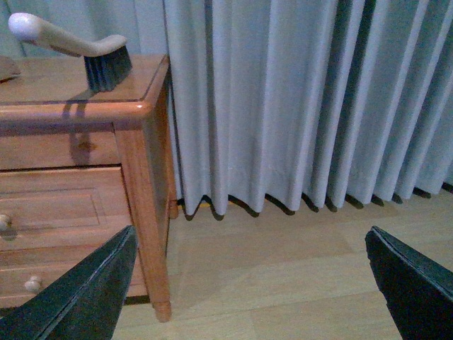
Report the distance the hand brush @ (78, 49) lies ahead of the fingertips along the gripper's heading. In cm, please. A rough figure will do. About 31 cm.
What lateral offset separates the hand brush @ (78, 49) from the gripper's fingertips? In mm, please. Left: 199 mm.
